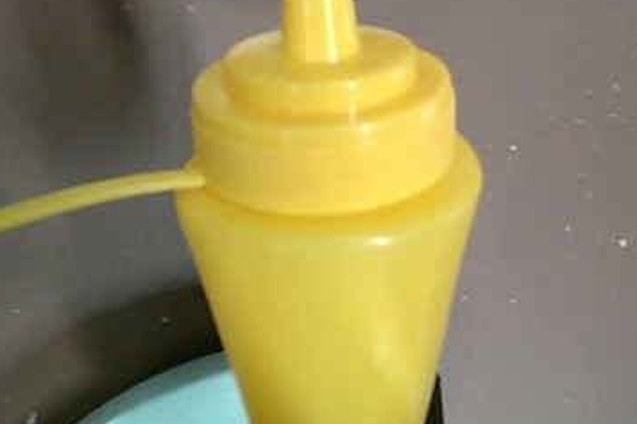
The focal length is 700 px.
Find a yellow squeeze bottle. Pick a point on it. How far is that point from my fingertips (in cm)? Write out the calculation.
Where the fingertips would meet: pixel (365, 414), depth ≈ 16.4 cm
Yellow squeeze bottle: pixel (328, 220), depth ≈ 8.7 cm
Forward = object depth - fingertip depth = 8.7 - 16.4 = -7.7 cm
Right of the fingertips ≈ 0.0 cm
Down from the fingertips ≈ -5.2 cm
Total distance = √(forward² + right² + down²) = √((-7.7)² + 0.0² + (-5.2)²) = 9.3 cm
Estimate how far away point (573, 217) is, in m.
0.34
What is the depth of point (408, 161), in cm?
9.0
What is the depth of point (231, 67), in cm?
9.1
